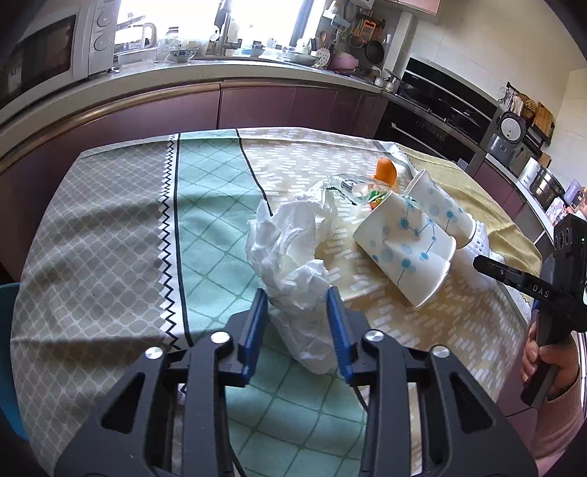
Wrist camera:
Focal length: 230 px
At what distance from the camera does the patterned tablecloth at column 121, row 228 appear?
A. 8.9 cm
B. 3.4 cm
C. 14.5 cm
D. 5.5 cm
C. 14.5 cm
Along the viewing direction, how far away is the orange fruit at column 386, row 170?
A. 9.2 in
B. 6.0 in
A. 9.2 in
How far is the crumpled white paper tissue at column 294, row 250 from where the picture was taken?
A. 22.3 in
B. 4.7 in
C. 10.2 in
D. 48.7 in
B. 4.7 in
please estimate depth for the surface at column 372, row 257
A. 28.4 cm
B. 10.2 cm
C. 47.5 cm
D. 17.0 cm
D. 17.0 cm
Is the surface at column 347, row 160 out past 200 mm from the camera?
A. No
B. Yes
B. Yes
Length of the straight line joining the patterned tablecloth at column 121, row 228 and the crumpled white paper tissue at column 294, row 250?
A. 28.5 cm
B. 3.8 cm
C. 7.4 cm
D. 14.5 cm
D. 14.5 cm
